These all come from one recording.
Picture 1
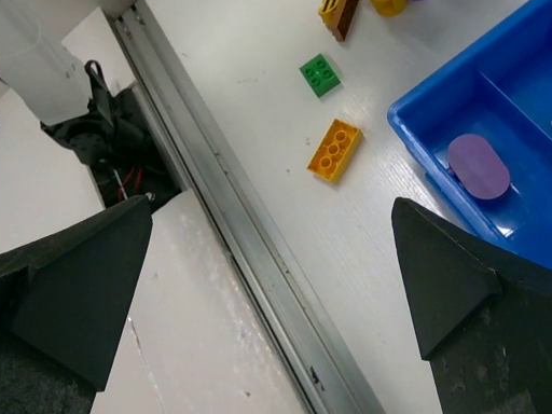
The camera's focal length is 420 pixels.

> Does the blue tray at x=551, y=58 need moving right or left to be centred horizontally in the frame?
Left.
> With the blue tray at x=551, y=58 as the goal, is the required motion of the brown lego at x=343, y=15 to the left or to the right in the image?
Right.
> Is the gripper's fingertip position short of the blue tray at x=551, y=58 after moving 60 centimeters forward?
No.
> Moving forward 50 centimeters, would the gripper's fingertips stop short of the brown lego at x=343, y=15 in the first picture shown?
No.
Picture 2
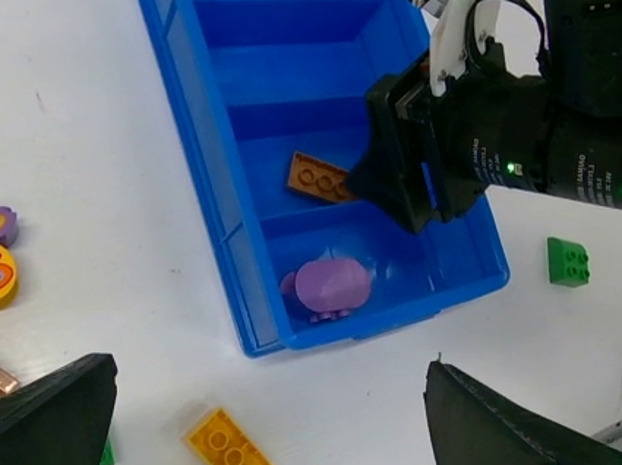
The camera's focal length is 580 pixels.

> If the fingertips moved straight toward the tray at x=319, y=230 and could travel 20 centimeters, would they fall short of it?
Yes.
